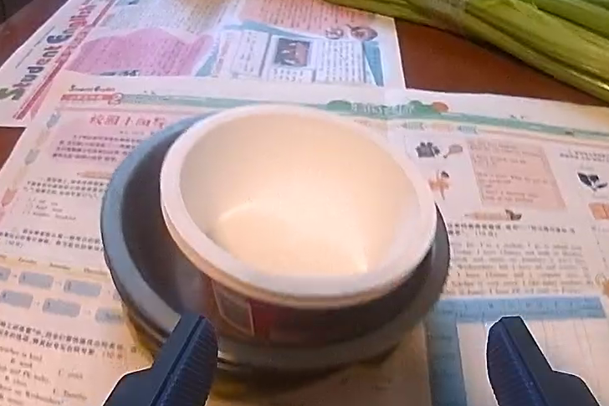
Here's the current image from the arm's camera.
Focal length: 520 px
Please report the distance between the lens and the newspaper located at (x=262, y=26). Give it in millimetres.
It's roughly 462 millimetres from the lens.

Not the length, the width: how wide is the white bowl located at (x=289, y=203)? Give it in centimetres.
Around 10.7 centimetres across.

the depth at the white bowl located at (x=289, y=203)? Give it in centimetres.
Looks like 23.9 centimetres.

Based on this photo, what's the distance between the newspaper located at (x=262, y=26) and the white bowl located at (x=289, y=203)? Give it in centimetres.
~28.0 centimetres

